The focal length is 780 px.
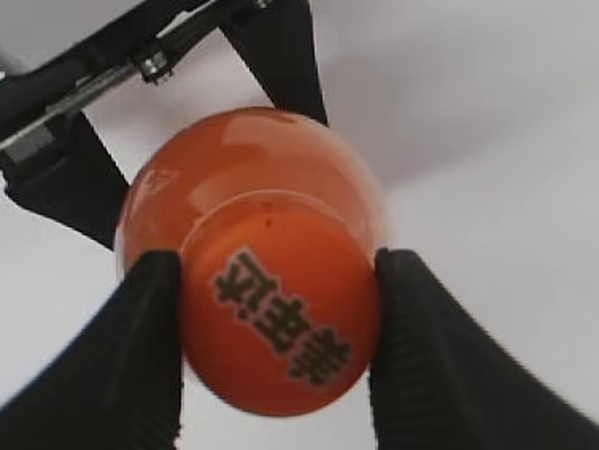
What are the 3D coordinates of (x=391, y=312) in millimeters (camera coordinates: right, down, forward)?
(12, 11, 103)

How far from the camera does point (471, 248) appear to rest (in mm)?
345

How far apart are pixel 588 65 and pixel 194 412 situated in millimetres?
228

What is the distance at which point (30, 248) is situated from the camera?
33.3 cm

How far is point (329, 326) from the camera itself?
10.8 cm

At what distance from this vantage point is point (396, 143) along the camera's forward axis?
1.105 feet

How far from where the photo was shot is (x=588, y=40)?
33.6 cm

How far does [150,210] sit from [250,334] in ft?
0.17

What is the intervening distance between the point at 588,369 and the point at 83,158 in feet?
0.80

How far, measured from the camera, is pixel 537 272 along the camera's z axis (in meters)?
0.35

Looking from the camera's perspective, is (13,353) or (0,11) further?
(13,353)

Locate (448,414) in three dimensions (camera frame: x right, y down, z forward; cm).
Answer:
(1.5, 1.8, 7.9)

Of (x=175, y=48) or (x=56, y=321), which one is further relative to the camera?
(x=56, y=321)

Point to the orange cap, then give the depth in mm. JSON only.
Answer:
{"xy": [277, 320], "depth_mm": 107}

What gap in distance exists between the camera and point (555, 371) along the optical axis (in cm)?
35.4

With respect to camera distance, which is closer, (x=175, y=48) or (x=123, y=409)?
(x=123, y=409)

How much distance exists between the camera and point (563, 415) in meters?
0.08

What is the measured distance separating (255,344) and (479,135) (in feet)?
0.83
